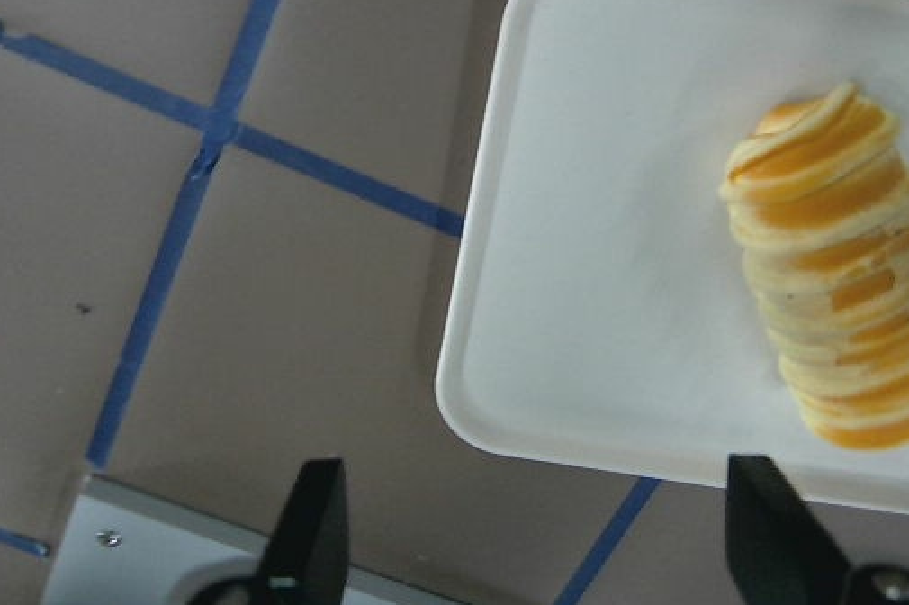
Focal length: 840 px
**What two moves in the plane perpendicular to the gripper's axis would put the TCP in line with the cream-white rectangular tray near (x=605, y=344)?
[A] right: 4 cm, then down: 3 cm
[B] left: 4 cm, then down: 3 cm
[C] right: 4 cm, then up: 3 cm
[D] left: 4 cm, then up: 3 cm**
[A] right: 4 cm, then down: 3 cm

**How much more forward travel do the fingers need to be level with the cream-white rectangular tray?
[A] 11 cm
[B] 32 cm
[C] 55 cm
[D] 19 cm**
[D] 19 cm

